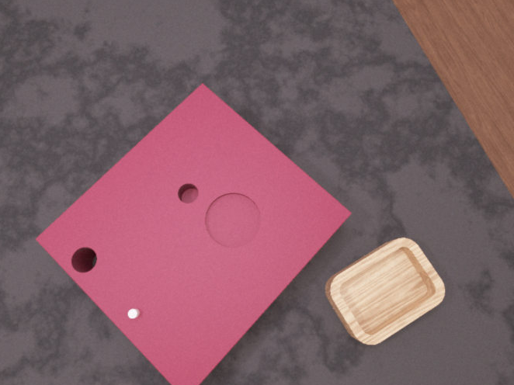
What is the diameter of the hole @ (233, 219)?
5.1 cm.

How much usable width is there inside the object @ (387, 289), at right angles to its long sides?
5.2 cm.

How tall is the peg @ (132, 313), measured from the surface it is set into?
0.7 cm.

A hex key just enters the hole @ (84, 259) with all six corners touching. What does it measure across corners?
2.3 cm.

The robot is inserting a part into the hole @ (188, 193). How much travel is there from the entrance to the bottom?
2.0 cm.

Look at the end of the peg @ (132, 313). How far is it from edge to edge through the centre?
0.7 cm.

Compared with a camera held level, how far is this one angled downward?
76 deg.

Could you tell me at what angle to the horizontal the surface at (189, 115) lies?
0 deg.

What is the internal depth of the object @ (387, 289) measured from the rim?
1.8 cm.

